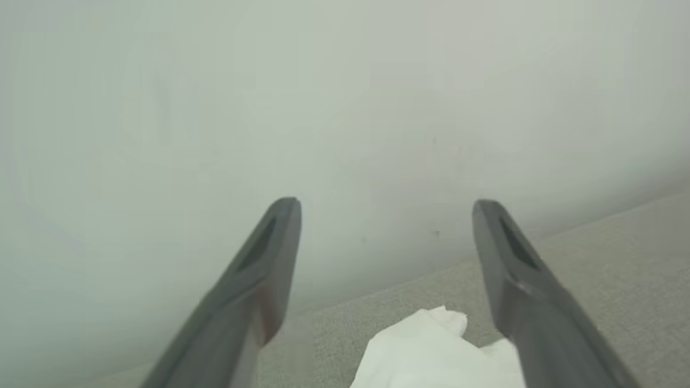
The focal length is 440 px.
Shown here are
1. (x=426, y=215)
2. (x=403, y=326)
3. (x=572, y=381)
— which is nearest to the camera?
(x=572, y=381)

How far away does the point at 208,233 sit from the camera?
1.397ft

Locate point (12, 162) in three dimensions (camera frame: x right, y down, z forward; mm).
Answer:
(-259, -25, 344)

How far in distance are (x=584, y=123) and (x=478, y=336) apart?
361 mm

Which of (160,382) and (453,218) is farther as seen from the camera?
(453,218)

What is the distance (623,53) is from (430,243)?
1.023 ft

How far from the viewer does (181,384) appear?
64mm

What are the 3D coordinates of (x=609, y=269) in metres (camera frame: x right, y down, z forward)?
(0.197, 0.056, 0.304)

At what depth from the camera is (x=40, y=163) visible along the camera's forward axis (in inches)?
13.82

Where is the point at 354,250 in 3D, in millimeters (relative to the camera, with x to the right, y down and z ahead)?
(12, 65, 488)

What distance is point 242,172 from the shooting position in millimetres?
406

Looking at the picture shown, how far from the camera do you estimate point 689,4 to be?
18.20 inches

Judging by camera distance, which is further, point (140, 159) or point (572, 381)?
point (140, 159)

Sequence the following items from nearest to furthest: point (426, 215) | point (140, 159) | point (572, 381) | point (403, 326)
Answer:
point (572, 381), point (403, 326), point (140, 159), point (426, 215)

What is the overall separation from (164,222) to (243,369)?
36.4 cm

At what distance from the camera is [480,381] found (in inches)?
8.36

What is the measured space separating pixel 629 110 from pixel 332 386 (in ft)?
1.637

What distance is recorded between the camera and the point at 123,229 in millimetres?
398

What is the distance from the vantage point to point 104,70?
0.333 metres

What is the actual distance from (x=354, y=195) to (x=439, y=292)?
17.4cm

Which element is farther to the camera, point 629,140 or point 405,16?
point 629,140

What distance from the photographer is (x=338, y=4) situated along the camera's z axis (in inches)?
14.10

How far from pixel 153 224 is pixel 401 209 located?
25.2cm
